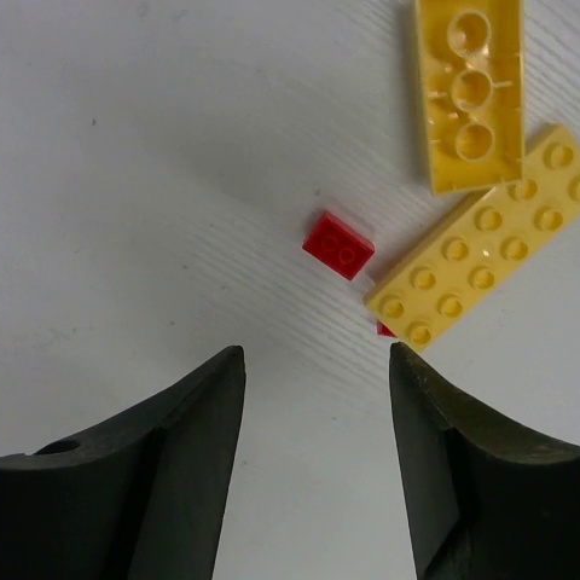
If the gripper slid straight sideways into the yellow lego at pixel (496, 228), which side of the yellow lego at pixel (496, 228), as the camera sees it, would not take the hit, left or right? right
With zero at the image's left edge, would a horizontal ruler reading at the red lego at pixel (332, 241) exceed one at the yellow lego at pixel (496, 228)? no
